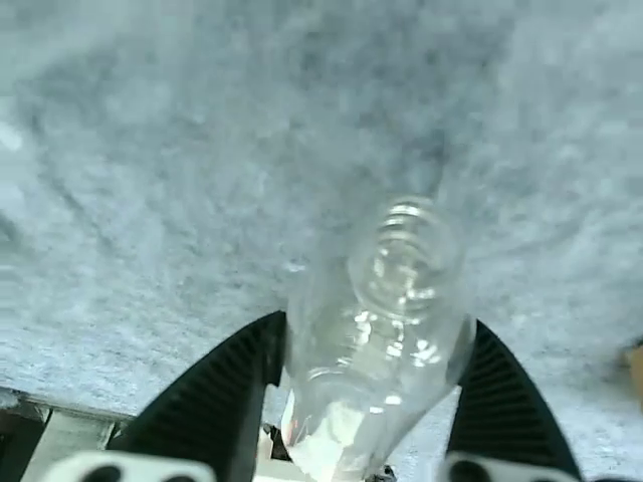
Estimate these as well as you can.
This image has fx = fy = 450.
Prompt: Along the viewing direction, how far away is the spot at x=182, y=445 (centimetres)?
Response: 8.0 centimetres

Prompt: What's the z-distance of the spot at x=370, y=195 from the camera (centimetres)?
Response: 10.1 centimetres

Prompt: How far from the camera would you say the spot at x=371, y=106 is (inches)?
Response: 3.3 inches

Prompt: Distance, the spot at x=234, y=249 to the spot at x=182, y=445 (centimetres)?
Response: 5.4 centimetres

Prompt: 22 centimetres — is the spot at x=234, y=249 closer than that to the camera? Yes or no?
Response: yes

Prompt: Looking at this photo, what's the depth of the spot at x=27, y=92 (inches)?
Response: 3.5 inches

